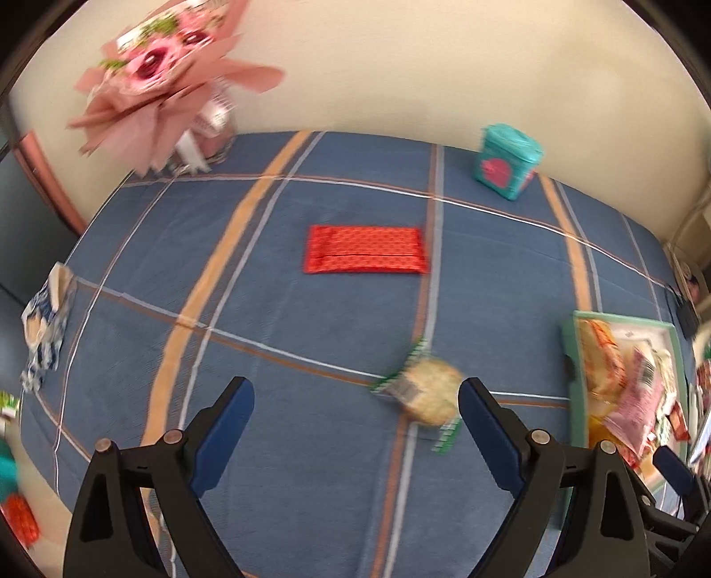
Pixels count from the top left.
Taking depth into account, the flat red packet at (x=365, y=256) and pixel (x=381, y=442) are 17.1cm apart.
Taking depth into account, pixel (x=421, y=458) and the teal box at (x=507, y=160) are 35.4cm apart.
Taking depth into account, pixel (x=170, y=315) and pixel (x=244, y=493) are 19.3cm apart.
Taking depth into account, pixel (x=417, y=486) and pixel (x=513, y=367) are 13.7cm apart.
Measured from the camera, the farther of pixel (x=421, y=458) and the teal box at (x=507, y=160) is the teal box at (x=507, y=160).
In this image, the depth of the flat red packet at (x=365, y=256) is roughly 26.4cm.
